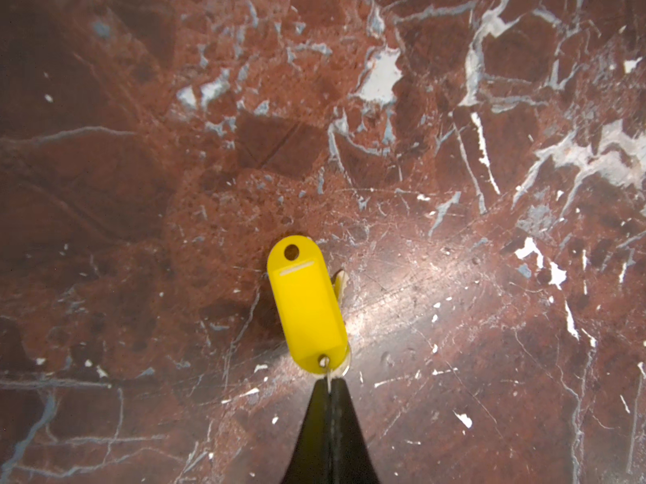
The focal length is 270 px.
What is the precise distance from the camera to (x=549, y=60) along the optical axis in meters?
0.113

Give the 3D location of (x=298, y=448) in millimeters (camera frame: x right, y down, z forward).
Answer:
(-6, 46, 65)

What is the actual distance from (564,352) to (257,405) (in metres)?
0.161

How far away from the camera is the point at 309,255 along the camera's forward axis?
0.101 m

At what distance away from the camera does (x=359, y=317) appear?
0.397 ft

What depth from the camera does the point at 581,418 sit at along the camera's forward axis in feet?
0.501

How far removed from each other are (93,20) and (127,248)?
70 mm

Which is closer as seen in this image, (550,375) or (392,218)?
(392,218)

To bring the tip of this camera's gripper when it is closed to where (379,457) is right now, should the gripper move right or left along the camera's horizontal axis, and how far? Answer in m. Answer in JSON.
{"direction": "right", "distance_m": 0.026}

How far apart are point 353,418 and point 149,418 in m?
0.093

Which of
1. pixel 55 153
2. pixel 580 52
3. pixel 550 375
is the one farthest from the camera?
pixel 550 375

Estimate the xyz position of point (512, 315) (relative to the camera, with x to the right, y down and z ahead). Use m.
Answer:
(0.095, 0.034, 0.133)

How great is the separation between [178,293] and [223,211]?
0.035m

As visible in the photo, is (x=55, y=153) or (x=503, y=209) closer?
(x=55, y=153)

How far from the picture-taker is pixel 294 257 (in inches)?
4.29

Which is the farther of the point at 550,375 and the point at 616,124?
the point at 550,375

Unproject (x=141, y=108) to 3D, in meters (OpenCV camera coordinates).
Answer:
(-0.062, -0.043, 0.095)

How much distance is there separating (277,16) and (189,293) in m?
0.101

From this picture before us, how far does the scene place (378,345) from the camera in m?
0.125

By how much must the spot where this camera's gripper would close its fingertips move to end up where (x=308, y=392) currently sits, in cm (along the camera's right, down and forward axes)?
(-0.9, 1.3, 3.0)

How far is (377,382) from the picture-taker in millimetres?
128

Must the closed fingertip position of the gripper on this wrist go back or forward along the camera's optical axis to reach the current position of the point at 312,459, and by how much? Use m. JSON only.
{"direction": "back", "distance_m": 0.032}

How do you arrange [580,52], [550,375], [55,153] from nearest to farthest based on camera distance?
[55,153], [580,52], [550,375]

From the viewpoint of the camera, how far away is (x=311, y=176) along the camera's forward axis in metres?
0.107

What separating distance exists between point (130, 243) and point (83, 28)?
0.066 m

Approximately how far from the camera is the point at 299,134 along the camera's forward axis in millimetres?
104

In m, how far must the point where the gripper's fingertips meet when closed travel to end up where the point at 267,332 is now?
0.037
